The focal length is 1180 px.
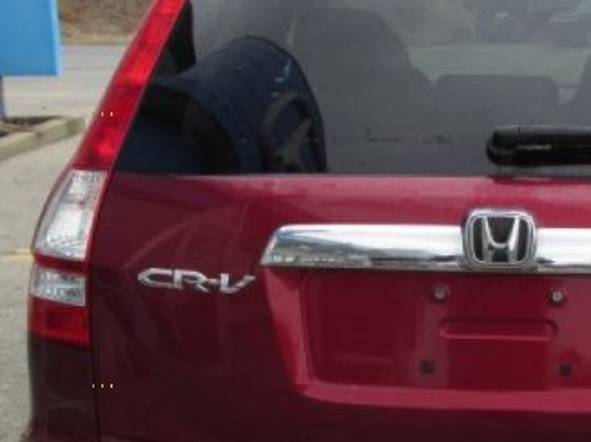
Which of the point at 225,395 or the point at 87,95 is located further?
the point at 87,95

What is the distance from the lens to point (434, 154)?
7.16ft

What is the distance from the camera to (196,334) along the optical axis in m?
2.20

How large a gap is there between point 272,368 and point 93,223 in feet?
1.49

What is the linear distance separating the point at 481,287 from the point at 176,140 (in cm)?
67

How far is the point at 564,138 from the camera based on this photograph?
2144mm

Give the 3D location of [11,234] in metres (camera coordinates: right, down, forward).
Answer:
(-1.79, 0.10, 7.88)

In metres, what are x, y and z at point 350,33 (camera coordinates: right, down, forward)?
(0.11, -0.38, 2.44)

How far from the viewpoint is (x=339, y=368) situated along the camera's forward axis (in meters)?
2.16

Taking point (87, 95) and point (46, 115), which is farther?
point (87, 95)

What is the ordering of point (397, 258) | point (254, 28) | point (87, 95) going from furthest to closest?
point (87, 95) → point (254, 28) → point (397, 258)

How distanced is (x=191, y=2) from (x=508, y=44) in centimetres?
67

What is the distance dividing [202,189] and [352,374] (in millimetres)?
443

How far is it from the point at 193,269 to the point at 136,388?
267 mm

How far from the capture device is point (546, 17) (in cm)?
244

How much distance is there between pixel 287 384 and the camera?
7.11 ft

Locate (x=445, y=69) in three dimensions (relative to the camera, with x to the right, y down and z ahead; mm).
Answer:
(295, -299, 2336)

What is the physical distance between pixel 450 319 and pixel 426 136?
1.16 ft

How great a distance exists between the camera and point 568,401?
208 cm

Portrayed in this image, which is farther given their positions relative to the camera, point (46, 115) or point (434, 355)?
point (46, 115)

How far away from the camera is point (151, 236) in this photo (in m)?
2.24

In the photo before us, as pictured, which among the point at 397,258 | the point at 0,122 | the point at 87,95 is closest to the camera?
the point at 397,258

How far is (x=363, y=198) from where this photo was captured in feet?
7.02
